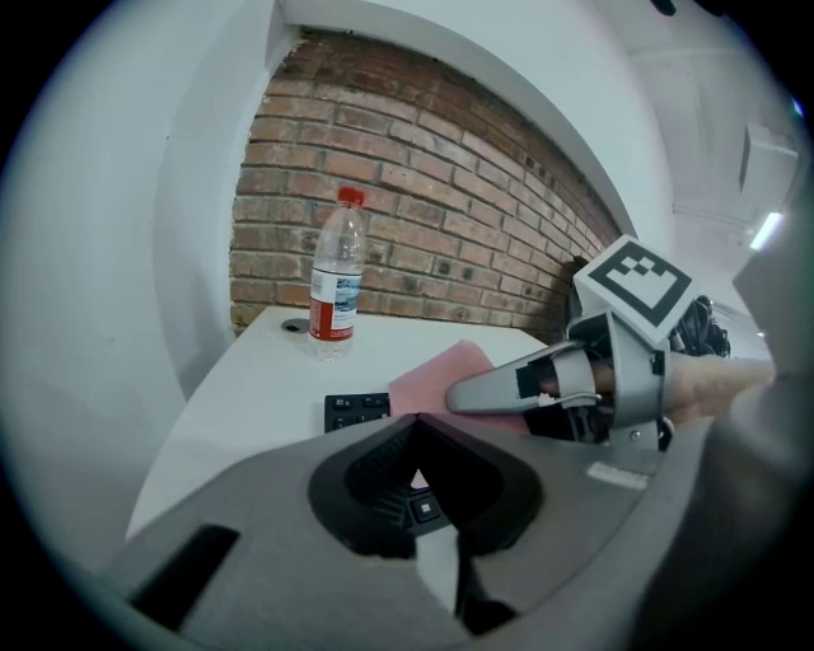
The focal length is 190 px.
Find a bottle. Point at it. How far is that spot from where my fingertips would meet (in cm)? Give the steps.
Where the fingertips would meet: at (423, 411), depth ≈ 11.0 cm
Bottle: at (340, 247), depth ≈ 21.2 cm
Ahead = object depth - fingertip depth = 21.2 - 11.0 = 10.2 cm
Right of the fingertips ≈ -9.2 cm
Down from the fingertips ≈ -14.4 cm
Straight-line distance = √(ahead² + right² + down²) = √(10.2² + (-9.2)² + (-14.4)²) = 19.9 cm
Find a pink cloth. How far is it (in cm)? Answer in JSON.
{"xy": [420, 389], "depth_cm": 17.0}
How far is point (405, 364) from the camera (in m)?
0.303
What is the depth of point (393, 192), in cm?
38.1
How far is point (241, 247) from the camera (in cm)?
31.6
